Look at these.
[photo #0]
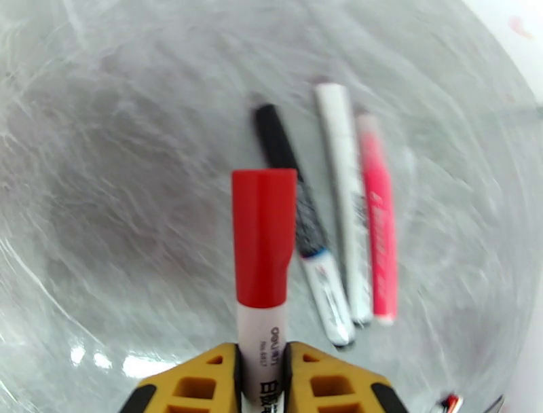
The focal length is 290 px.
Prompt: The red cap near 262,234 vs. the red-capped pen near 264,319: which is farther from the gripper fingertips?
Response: The red cap.

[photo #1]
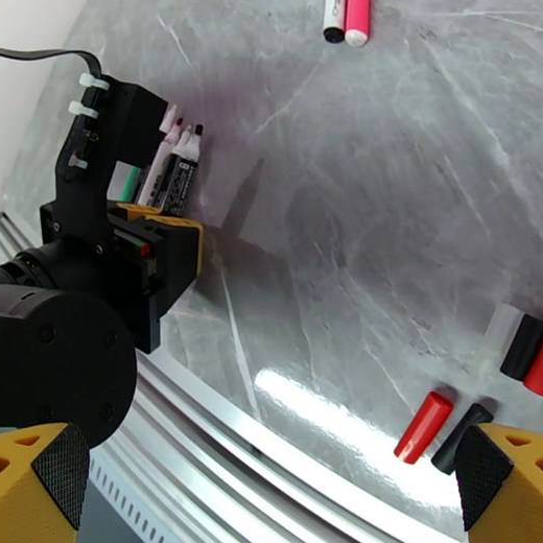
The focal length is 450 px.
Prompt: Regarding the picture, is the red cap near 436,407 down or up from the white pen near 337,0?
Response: Down.

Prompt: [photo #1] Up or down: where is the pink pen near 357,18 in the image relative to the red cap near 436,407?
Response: Up.

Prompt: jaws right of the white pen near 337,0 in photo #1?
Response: No.

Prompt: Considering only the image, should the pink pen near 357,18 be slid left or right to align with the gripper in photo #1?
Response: Left.

